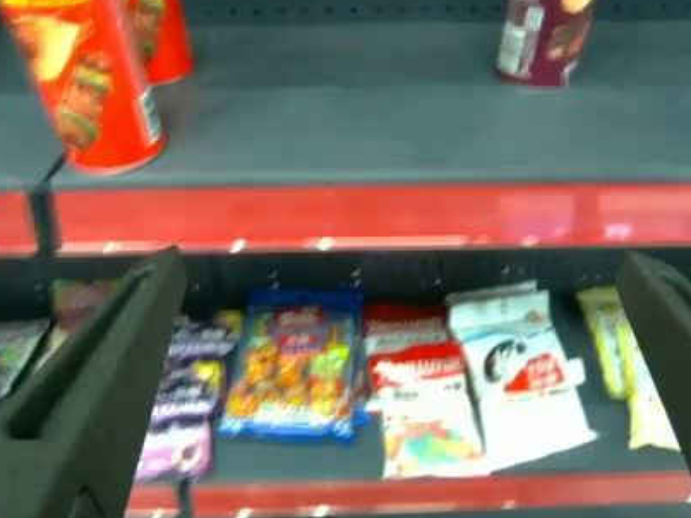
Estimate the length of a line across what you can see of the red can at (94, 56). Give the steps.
Actual size: about 6.5 cm
Opposite edges: (36, 83), (132, 39)
Apparent size = sqrt((132 - 36)^2 + (83 - 39)^2) = 106 px
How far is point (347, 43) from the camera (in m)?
0.53
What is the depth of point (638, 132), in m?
0.41
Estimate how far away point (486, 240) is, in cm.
37.8
